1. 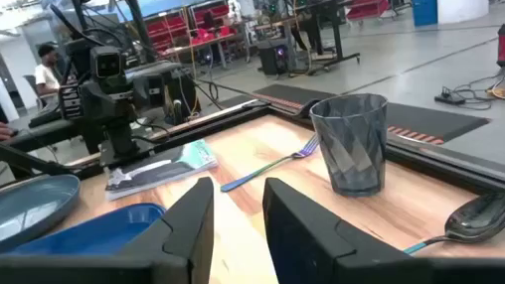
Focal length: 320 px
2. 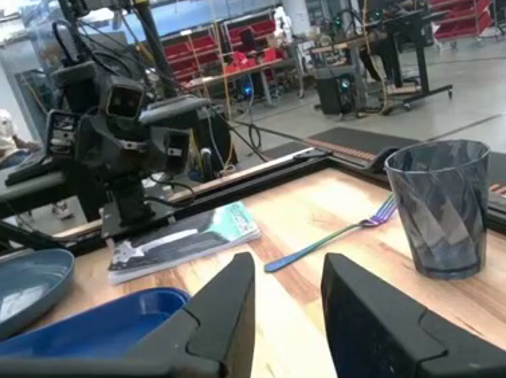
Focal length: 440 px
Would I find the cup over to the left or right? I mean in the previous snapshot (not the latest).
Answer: right
